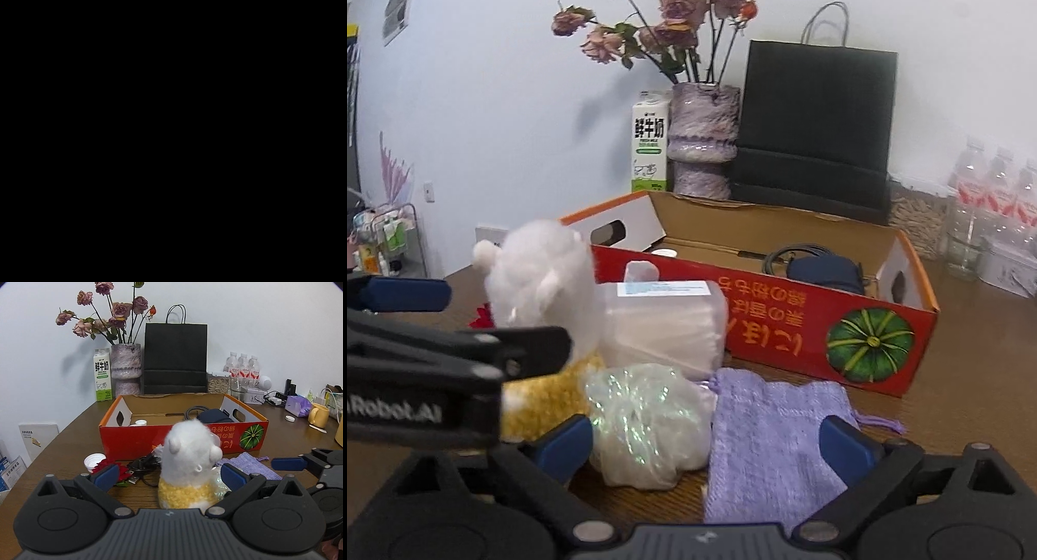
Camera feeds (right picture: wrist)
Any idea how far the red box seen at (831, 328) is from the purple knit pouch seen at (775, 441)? Around 88 millimeters.
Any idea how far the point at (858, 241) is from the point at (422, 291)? Around 429 millimeters.
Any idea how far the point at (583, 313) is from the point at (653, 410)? Around 55 millimeters.
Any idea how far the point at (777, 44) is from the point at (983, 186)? Around 422 millimeters.
